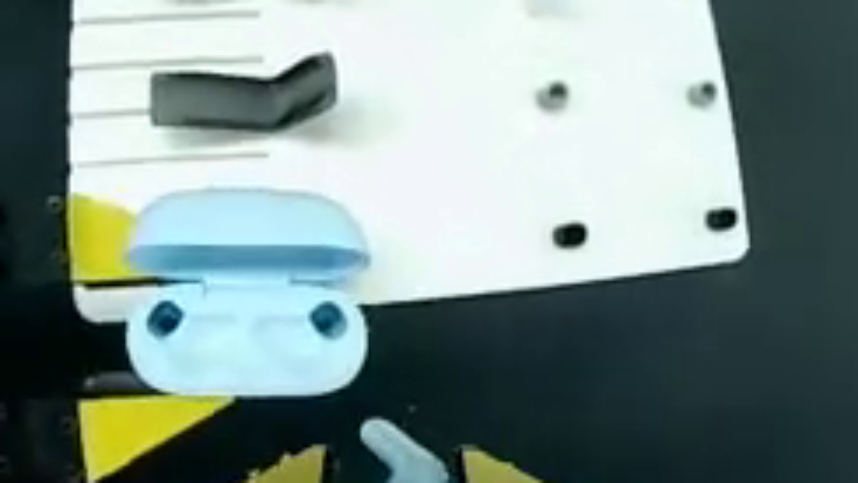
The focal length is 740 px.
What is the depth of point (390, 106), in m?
0.30
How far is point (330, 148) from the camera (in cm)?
29.3
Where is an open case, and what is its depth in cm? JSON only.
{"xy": [243, 292], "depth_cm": 14.7}
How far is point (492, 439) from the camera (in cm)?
29.4
